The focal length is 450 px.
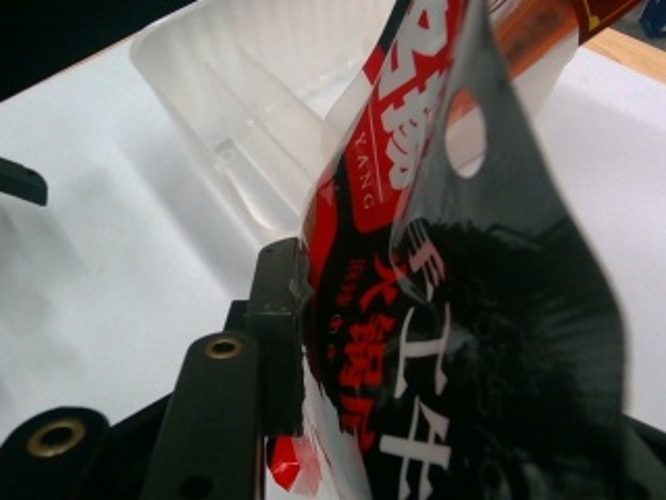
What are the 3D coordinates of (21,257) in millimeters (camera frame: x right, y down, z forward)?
(-204, 5, 283)

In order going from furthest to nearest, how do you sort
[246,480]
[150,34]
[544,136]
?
[544,136] → [150,34] → [246,480]

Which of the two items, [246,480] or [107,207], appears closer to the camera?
[246,480]

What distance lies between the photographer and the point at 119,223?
292 mm

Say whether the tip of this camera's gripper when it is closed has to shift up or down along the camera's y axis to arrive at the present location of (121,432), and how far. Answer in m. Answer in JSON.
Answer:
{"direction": "down", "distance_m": 0.019}

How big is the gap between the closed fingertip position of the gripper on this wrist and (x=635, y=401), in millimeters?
184

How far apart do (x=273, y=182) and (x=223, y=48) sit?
0.291 feet

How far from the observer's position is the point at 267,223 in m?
0.281

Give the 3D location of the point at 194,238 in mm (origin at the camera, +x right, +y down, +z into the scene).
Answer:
(-87, -7, 280)

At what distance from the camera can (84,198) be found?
0.305 meters

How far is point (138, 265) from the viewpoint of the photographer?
10.76 inches

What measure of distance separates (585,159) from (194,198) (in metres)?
0.251

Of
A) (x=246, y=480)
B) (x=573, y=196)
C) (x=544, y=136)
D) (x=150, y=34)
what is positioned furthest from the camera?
(x=544, y=136)

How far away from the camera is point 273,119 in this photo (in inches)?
12.92

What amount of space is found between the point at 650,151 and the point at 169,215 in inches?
12.07

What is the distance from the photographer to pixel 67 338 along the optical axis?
9.89 inches

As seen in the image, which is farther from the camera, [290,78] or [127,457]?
[290,78]

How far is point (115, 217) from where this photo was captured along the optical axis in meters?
0.295

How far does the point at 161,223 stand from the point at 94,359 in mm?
92

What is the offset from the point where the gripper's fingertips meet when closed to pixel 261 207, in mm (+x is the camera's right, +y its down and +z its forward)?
(-49, -34, 176)

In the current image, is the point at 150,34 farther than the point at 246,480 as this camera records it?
Yes

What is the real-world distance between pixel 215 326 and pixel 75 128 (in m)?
0.217

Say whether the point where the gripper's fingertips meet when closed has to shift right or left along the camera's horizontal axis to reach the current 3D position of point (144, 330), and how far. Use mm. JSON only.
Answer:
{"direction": "left", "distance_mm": 109}

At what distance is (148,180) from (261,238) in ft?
0.328

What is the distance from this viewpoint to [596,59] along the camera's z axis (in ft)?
1.103

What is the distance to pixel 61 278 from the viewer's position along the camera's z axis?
0.894 ft

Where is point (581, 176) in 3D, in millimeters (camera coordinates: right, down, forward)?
(151, -45, 284)
